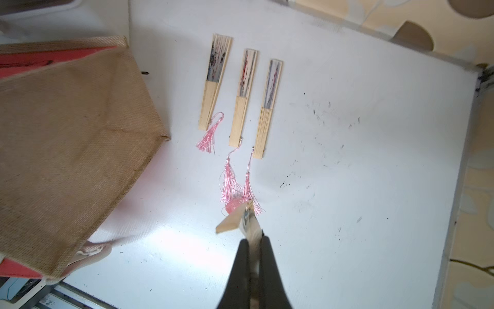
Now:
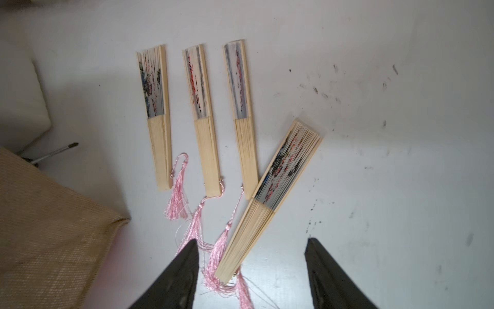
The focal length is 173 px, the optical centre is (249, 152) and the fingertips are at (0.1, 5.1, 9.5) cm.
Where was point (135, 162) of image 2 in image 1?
[187, 104]
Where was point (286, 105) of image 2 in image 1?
[294, 113]
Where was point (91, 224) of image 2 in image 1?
[153, 129]
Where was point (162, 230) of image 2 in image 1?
[191, 154]
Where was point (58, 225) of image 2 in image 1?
[141, 120]
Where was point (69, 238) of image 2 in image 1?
[142, 131]
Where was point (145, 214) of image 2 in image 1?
[182, 139]
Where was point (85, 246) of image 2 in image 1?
[146, 141]
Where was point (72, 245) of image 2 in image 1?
[141, 136]
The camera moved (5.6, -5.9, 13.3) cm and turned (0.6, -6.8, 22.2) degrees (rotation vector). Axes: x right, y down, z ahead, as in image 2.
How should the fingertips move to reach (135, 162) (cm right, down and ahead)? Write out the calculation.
Match in image 1: (187, 104)
Lens distortion: small
Corrected for the turn = (187, 104) rotated by (-0.6, 6.8, -22.2) degrees = (197, 130)
Shift in x = 197 − 135 = 62 px
Pixels from centre = 197 − 249 = -52 px
Depth = (focal length × move right − pixels from centre × move ahead) / shift = (173 × 5.6 − (-52) × 13.3) / 62 = (968.8 − (-691.6)) / 62 = 1660.4 / 62 = 26.8 cm
Right of the camera = (x − centre x) × depth / focal length = (135 − 249) × 26.8 / 173 = -17.7 cm
Down from the camera = (y − centre y) × depth / focal length = (162 − 152) × 26.8 / 173 = 1.5 cm
Offset = (right, down, depth) − fingertips = (-17.7, 1.5, 26.8) − (0.1, 5.1, 9.5) = (-17.8, -3.6, 17.3) cm
Between the fingers? no
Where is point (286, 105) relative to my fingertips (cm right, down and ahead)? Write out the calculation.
Match in image 1: (294, 113)
Lens distortion: small, but non-square pixels can throw off triangulation
Estimated depth ≈ 23.9 cm
Right of the camera ≈ 5.2 cm
Down from the camera ≈ -5.9 cm
Offset = (right, down, depth) − fingertips = (5.2, -5.9, 23.9) − (0.1, 5.1, 9.5) = (5.1, -11.0, 14.4) cm
Between the fingers? no
